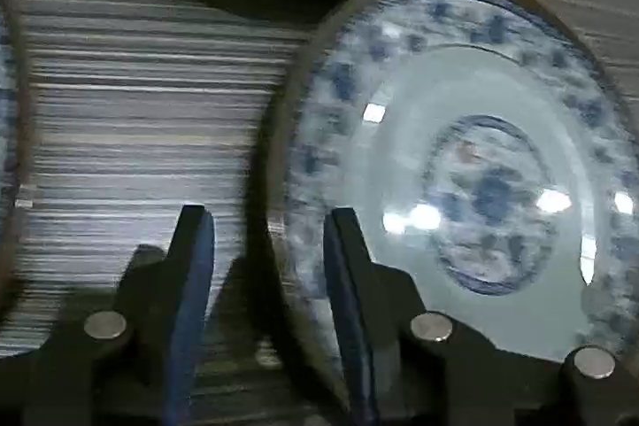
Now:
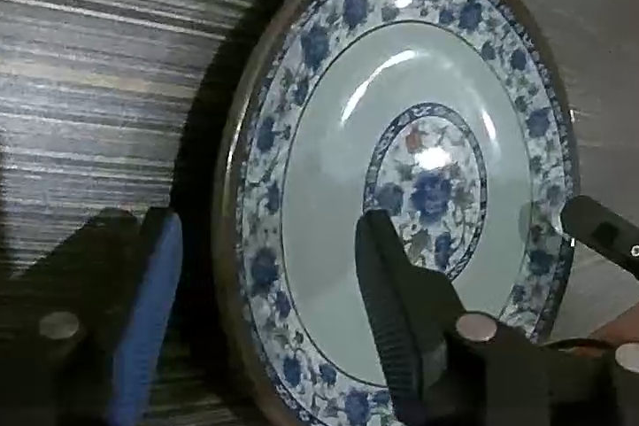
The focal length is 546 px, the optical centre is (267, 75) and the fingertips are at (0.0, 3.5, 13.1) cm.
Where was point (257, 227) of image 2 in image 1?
[312, 239]
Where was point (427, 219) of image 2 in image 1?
[493, 222]
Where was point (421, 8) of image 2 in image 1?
[445, 32]
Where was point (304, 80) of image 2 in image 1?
[342, 112]
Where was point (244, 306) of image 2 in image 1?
[305, 308]
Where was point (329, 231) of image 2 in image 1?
[391, 240]
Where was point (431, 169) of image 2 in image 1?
[488, 176]
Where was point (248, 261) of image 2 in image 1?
[306, 269]
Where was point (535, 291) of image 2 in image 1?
[626, 277]
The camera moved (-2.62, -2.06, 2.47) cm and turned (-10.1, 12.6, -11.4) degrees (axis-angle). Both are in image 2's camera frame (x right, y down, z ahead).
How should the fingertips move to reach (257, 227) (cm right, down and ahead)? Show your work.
Match in image 1: (312, 239)
Lens distortion: small
Without the rotation = (312, 239) rotated by (10.1, -12.6, 11.4) degrees = (169, 134)
Shift in y = 134 - 227 = -93 px
Pixels from centre = 134 - 75 = 59 px
Depth = (focal length * move down - pixels from centre * move ahead) / shift = (546 * (-2.06) - 59 * 2.47) / (-93) = (-1124.76 - 145.73) / (-93) = -1270.49 / (-93) = 13.7 cm
Right of the camera = (x - centre x) * depth / focal length = (257 - 267) * 13.7 / 546 = -0.3 cm
Down from the camera = (y - centre y) * depth / focal length = (227 - 75) * 13.7 / 546 = 3.8 cm
From the fingertips = (right, down, depth) - fingertips = (-0.3, 3.8, 13.7) - (0.0, 3.5, 13.1) = (-0.3, 0.3, 0.6) cm
Is that point where the fingertips would close? maybe
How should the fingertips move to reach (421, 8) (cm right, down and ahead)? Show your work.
Match in image 1: (445, 32)
Lens distortion: small
Without the rotation = (445, 32) rotated by (10.1, -12.6, 11.4) degrees = (337, -39)
Shift in x = 337 - 421 = -84 px
Pixels from centre = 337 - 267 = 70 px
Depth = (focal length * move right - pixels from centre * move ahead) / shift = (546 * (-2.62) - 70 * 2.47) / (-84) = (-1430.52 - 172.9) / (-84) = -1603.42 / (-84) = 19.1 cm
Right of the camera ≈ 5.5 cm
Down from the camera ≈ -2.4 cm
From the fingertips = (right, down, depth) - fingertips = (5.5, -2.4, 19.1) - (0.0, 3.5, 13.1) = (5.5, -5.9, 6.0) cm
Is that point where the fingertips would close? no
